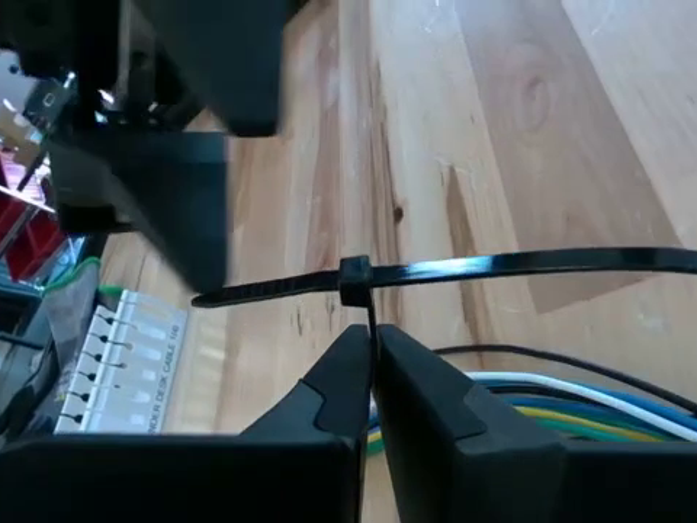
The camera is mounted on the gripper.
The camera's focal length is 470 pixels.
<question>0.1 m — is the spot at pixel <423, 323> closer than that to the camera? Answer yes or no.</question>
<answer>no</answer>
<question>0.1 m — is the spot at pixel <413, 140> closer than that to the camera? Answer yes or no.</question>
<answer>no</answer>
<question>0.34 m — is the spot at pixel <594, 35> closer than that to the camera? Answer yes or no.</question>
<answer>yes</answer>
<question>0.2 m — is the spot at pixel <260, 196> closer than that to the camera? Answer yes or no.</question>
<answer>no</answer>
<question>0.09 m — is the spot at pixel <508, 326> closer than that to the camera? Answer yes or no.</question>
<answer>no</answer>
<question>0.21 m — is the spot at pixel <167, 371> closer than that to the camera? Answer yes or no.</question>
<answer>no</answer>
<question>What is the distance between the spot at pixel <423, 323> and the spot at pixel <594, 35>, measured point to point? Use m. Tell me briefly.</question>
<answer>0.135 m</answer>
